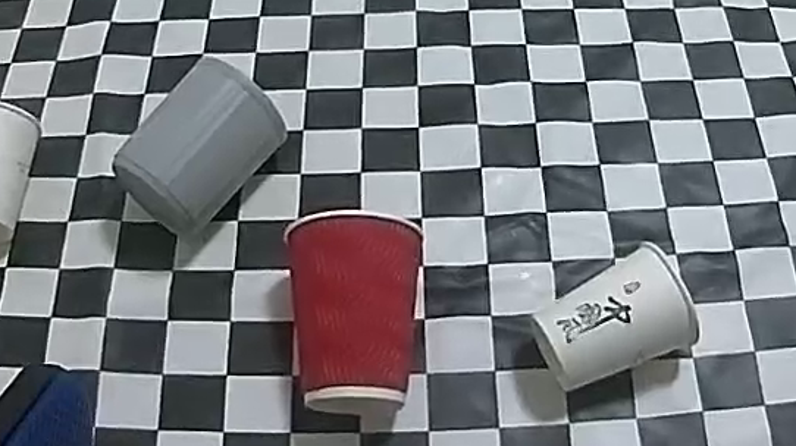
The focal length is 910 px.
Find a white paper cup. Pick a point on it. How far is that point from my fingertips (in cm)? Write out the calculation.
Where the fingertips would meet: at (472, 365), depth ≈ 12.9 cm
White paper cup: at (630, 313), depth ≈ 53.9 cm
Ahead = object depth - fingertip depth = 53.9 - 12.9 = 41.0 cm
Right of the fingertips ≈ 10.0 cm
Down from the fingertips ≈ 8.4 cm
Straight-line distance = √(ahead² + right² + down²) = √(41.0² + 10.0² + 8.4²) = 43.0 cm
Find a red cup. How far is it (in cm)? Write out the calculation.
Pixel: (353, 267)
Edges: (354, 210), (354, 415)
Span in the image = 415 - 210 = 205 px
True span ≈ 12.4 cm
Distance = focal length × true span / span in the image = 910 × 12.4 / 205 = 55.0 cm
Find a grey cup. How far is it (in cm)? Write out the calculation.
Pixel: (215, 128)
Edges: (142, 207), (254, 85)
Span in the image = √((254 - 142)² + (207 - 85)²) = 166 px
True span ≈ 11.4 cm
Distance = focal length × true span / span in the image = 910 × 11.4 / 166 = 62.5 cm
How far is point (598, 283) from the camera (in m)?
0.556
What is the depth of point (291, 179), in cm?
66.4
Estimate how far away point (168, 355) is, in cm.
57.6
